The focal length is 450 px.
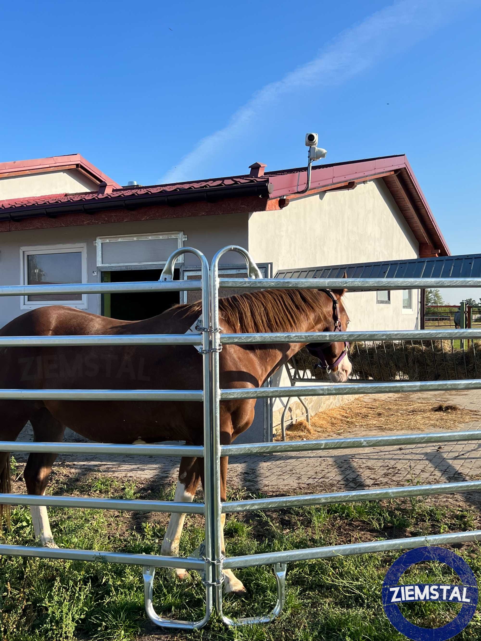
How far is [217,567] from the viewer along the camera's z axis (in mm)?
2066

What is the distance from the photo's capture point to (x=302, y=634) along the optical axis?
202 centimetres

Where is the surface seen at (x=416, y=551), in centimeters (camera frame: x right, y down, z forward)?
(91, 119, 233)

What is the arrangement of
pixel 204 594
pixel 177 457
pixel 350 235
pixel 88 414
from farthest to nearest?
pixel 350 235 > pixel 177 457 > pixel 88 414 > pixel 204 594

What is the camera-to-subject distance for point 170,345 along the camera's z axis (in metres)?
2.75

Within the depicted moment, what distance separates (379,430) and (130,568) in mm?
4820

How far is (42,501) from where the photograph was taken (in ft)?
7.48

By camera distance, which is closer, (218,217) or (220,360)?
(220,360)

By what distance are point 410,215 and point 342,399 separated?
595 cm

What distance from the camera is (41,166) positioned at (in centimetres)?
1122

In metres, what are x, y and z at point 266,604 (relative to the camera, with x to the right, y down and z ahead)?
(0.13, 1.43, 2.28)

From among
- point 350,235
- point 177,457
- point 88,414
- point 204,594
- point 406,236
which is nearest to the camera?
point 204,594

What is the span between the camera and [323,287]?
231 cm

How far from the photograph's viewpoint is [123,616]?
2.16 metres

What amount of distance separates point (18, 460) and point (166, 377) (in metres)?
3.60

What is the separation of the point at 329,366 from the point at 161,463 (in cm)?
268

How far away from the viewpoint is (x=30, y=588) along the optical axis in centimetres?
239

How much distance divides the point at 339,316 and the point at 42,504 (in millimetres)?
2226

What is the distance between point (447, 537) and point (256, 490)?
2.02 metres

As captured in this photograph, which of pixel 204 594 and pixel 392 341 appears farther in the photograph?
pixel 392 341

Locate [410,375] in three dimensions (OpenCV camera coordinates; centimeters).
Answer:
(234, 75, 621)

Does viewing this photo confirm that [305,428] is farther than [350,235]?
No

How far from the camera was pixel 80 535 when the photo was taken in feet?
10.1
